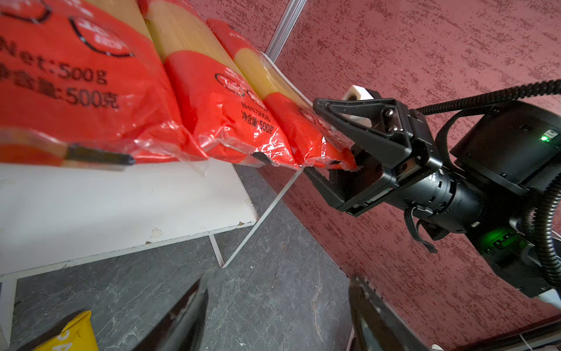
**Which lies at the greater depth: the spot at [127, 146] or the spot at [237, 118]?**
the spot at [237, 118]

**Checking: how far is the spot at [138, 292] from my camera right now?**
12.7 inches

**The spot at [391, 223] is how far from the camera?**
23.7 inches

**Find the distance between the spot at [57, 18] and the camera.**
2.7 inches

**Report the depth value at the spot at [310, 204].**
28.9 inches

